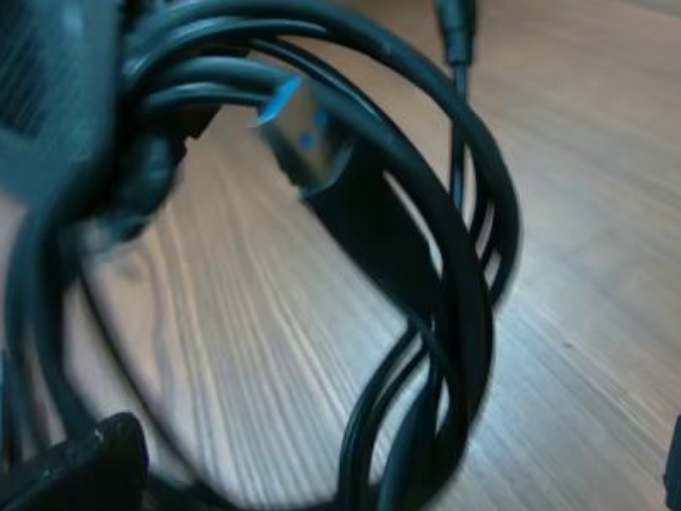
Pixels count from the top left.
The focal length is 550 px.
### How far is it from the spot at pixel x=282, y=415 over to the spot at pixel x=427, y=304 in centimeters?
Around 30.6 centimeters.

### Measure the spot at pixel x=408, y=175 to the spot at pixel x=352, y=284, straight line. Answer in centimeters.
Around 35.5 centimeters.

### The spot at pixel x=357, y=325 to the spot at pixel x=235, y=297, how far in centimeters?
Around 12.1 centimeters.

